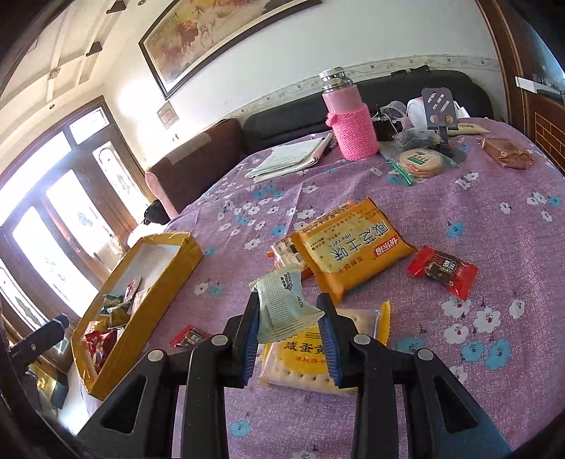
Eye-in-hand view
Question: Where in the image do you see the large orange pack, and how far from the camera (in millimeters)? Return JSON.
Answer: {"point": [349, 247], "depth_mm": 193}

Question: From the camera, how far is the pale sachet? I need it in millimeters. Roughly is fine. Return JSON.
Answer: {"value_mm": 100}

